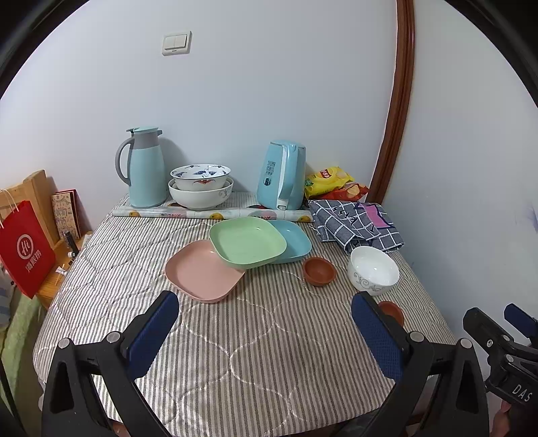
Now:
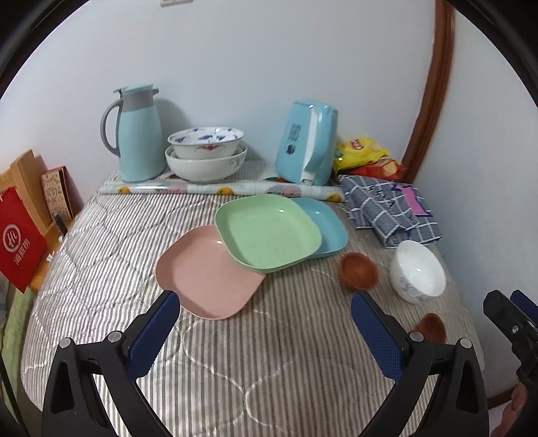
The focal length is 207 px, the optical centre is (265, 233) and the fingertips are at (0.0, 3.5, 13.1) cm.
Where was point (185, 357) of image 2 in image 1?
[185, 329]
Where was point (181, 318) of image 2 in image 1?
[183, 303]
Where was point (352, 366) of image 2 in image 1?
[315, 339]
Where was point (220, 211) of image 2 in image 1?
[212, 229]
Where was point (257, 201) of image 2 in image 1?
[240, 222]
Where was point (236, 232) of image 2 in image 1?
[224, 244]
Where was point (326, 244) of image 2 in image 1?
[294, 252]
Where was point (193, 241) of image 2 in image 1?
[192, 251]
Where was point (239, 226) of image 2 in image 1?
[226, 239]
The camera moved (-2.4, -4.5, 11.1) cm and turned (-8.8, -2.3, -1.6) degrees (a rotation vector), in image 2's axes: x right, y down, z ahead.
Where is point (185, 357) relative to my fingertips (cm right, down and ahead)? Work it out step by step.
Match in image 1: (185, 329)
Lens distortion: too large to triangulate
Depth by eye ~ 20.5 cm
Right of the camera ~ -9.8 cm
Down from the camera ~ 15.0 cm
Offset = (right, down, depth) - fingertips = (-9.8, 15.0, 20.5) - (0.0, 3.5, 13.1) = (-9.8, 11.5, 7.4) cm
Would the fingertips close on that exact spot? no
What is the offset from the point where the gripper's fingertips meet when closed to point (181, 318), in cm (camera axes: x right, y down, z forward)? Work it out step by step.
Match in image 1: (183, 303)
Lens distortion: large, but it mostly cancels out here
With the camera's turn undone = (183, 303) rotated by (8.8, 2.3, 1.6) degrees = (194, 266)
Parallax in y = 266 - 318 = -52 px
Pixels from centre = 266 - 233 = 33 px
Depth = (focal length * move down - pixels from centre * move ahead) / parallax = (207 * (-4.5) - 33 * 11.1) / (-52) = (-931.5 - 366.3) / (-52) = -1297.8 / (-52) = 25.0 cm
Right of the camera ~ -11.5 cm
Down from the camera ~ 11.5 cm
Offset = (right, down, depth) - fingertips = (-11.5, 11.5, 25.0) - (0.0, 3.5, 13.1) = (-11.5, 8.0, 11.9) cm
Would the fingertips close on that exact spot? no
